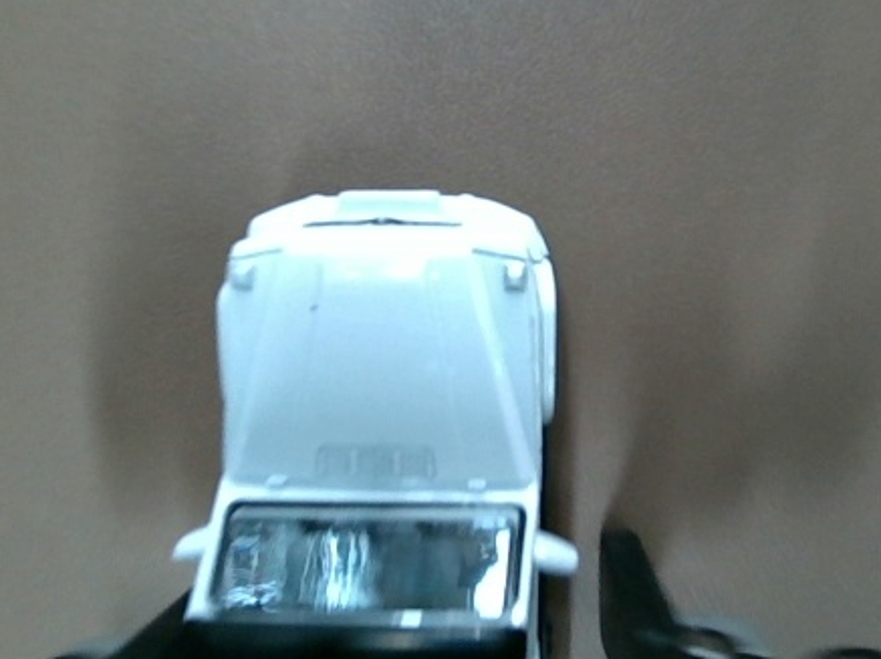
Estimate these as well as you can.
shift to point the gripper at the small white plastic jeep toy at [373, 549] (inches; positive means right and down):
(0, -1)
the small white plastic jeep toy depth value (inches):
4
